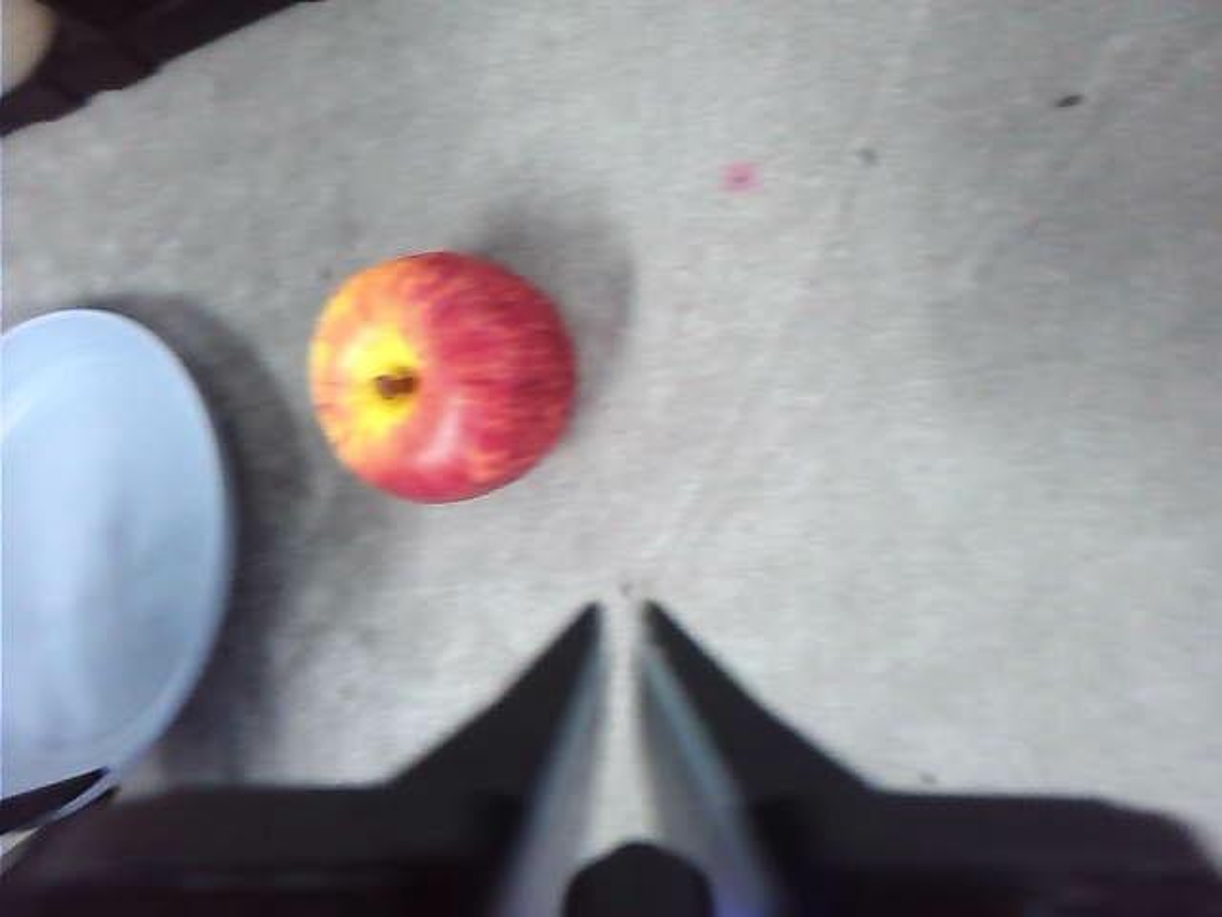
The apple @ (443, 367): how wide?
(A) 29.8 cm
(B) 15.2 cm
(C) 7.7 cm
C
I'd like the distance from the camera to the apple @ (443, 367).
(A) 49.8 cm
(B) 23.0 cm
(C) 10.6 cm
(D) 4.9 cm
B
